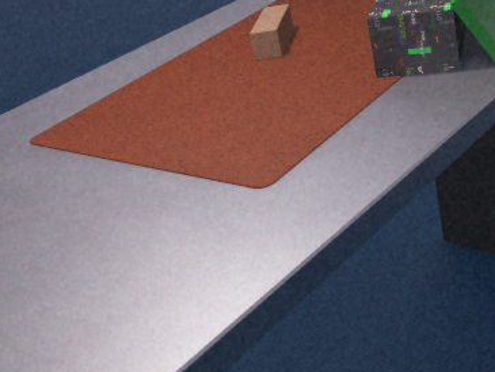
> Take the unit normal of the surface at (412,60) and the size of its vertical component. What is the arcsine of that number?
approximately 0 degrees
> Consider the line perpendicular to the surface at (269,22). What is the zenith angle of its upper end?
approximately 1 degree
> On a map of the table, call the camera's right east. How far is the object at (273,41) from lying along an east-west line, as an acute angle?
approximately 79 degrees
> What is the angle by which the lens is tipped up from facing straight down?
approximately 62 degrees
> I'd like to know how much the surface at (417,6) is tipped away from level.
approximately 1 degree
